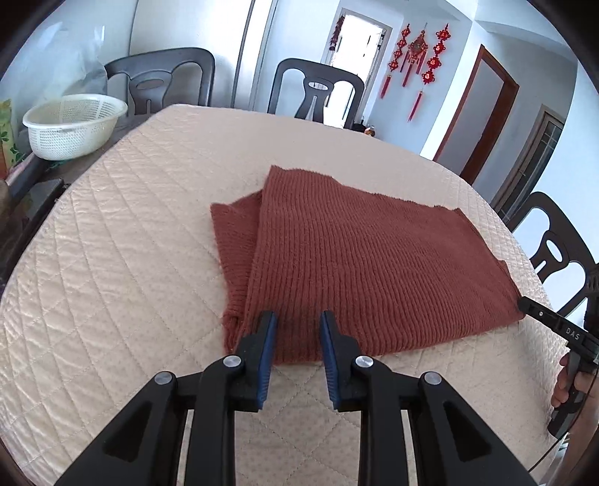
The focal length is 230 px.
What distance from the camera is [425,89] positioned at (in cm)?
174.8

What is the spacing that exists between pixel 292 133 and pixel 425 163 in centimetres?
36.9

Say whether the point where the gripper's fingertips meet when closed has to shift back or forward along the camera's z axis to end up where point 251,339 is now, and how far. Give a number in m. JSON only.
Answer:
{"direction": "back", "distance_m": 0.038}

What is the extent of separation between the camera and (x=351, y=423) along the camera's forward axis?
0.108 metres

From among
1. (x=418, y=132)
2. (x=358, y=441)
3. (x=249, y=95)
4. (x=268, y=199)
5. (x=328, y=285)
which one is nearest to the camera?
(x=358, y=441)

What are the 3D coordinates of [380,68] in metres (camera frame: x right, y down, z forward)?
(1.255, -2.819, 2.409)

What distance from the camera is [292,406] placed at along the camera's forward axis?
110 mm

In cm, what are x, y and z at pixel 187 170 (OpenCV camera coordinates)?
(-12.8, -10.2, 23.8)

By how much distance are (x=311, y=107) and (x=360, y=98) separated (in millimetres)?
226

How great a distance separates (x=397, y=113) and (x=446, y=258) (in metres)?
2.951

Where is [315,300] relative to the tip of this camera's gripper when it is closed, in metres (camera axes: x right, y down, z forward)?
(0.013, -0.007, 0.014)

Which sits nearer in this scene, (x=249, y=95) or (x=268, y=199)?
(x=268, y=199)

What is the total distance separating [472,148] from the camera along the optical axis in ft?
7.005

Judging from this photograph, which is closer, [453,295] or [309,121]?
[453,295]

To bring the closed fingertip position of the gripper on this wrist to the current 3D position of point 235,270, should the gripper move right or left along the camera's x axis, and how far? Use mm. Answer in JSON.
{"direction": "left", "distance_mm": 41}

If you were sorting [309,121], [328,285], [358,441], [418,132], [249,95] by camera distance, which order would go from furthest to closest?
[418,132]
[249,95]
[309,121]
[328,285]
[358,441]

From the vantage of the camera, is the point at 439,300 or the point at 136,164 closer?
the point at 439,300

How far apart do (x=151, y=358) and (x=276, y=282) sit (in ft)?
0.307

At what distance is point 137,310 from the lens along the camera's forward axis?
0.122m

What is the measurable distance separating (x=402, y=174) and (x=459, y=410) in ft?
1.372

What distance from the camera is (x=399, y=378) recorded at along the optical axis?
71 millimetres

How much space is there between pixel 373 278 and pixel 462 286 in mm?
109

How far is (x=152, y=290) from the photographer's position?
136 mm

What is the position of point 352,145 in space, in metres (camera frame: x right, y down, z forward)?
(0.115, -0.227, 0.422)

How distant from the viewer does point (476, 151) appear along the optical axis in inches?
83.77

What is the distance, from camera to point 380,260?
0.180 meters

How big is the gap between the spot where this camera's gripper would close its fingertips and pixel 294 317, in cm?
0.5
